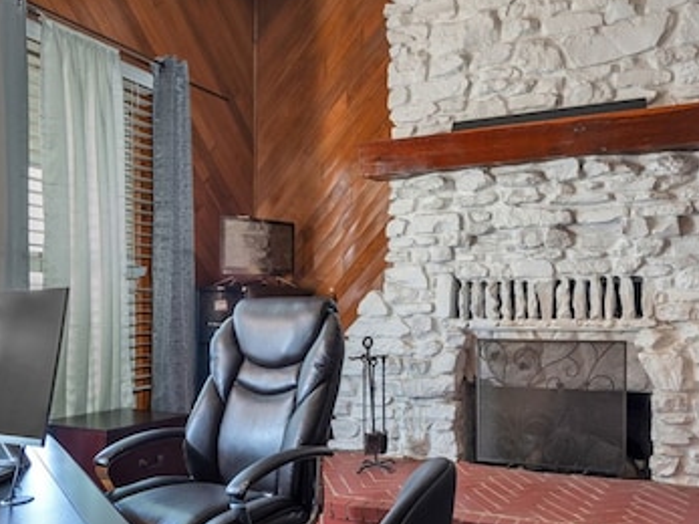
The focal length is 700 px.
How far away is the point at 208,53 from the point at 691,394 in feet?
11.3

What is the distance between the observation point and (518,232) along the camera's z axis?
12.2 feet

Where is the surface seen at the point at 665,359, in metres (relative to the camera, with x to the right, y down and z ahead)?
(1.54, 0.48, 3.29)

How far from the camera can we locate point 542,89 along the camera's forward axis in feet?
12.2

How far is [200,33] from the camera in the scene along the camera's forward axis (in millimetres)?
4538

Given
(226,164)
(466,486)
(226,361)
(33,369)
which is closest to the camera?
(33,369)

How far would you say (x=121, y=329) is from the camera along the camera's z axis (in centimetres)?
373

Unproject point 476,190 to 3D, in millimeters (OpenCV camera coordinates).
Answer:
(704, -388, 3851)

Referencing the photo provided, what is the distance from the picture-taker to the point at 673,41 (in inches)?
134

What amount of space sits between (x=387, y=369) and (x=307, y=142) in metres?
1.66

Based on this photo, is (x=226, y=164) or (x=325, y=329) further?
(x=226, y=164)

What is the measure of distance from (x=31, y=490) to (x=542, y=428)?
2718 mm

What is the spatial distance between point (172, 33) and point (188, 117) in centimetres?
54

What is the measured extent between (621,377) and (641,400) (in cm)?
18

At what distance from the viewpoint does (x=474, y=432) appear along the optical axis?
3917 millimetres

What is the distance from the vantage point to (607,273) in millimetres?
3502

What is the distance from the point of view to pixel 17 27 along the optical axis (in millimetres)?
3129

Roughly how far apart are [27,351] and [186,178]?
2.56 metres

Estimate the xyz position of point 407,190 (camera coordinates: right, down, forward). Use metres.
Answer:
(0.34, -0.40, 4.05)

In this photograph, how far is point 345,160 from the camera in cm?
461

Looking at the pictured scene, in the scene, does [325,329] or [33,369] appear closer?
[33,369]

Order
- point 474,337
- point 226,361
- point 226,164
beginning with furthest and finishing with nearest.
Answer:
point 226,164 > point 474,337 > point 226,361

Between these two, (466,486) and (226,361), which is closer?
(226,361)
